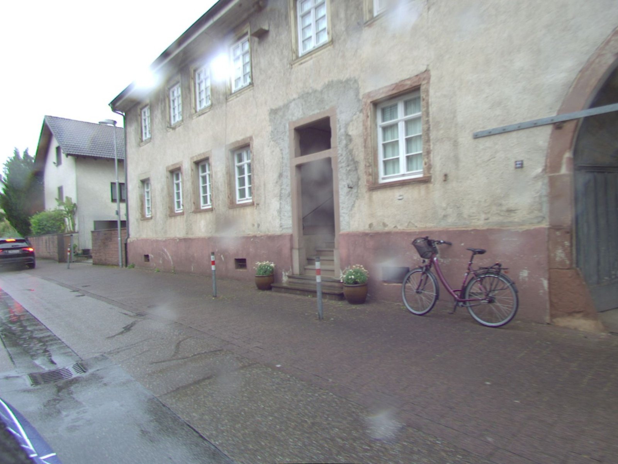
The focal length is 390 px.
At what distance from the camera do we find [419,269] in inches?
228

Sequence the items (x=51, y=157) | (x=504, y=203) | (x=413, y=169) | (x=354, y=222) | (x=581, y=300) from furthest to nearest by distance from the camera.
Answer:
1. (x=51, y=157)
2. (x=354, y=222)
3. (x=413, y=169)
4. (x=504, y=203)
5. (x=581, y=300)

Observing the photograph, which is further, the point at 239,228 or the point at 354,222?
the point at 239,228

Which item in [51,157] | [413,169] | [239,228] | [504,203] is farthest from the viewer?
[51,157]

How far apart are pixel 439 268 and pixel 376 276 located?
1.52 meters

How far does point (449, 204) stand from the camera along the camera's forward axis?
588 cm

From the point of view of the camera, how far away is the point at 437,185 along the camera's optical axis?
602 cm

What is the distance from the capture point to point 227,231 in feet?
35.3

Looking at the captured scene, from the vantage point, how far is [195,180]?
40.3ft

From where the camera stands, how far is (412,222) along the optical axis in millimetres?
6371

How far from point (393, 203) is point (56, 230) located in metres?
27.4

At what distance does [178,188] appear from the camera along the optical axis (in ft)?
45.7

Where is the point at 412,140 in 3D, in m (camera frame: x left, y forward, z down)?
(-1.81, 6.66, -1.55)

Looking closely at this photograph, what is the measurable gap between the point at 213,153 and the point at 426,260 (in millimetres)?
7498

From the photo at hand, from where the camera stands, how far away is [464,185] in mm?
5691

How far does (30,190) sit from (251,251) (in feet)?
93.9

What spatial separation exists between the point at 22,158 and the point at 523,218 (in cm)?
3661

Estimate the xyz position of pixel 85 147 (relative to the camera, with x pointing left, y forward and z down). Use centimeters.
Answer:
(1467, 2579, -537)

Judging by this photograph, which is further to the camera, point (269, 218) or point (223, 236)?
point (223, 236)

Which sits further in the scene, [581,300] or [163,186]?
[163,186]

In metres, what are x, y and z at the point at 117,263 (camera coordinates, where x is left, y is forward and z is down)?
(8.81, 18.07, 1.39)

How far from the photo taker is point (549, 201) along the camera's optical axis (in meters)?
4.89

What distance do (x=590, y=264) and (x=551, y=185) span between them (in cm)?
115
